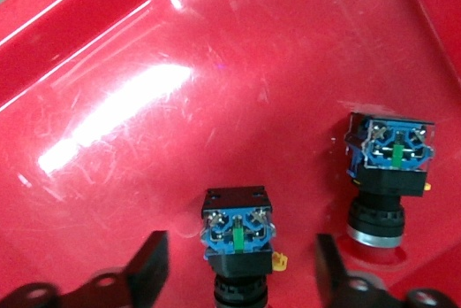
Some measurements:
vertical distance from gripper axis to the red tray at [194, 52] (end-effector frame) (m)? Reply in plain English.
Looks like 0.101 m up.

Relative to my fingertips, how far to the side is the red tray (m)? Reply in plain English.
Close to 0.025 m left.

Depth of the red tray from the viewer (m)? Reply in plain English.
It's roughly 0.175 m from the lens.

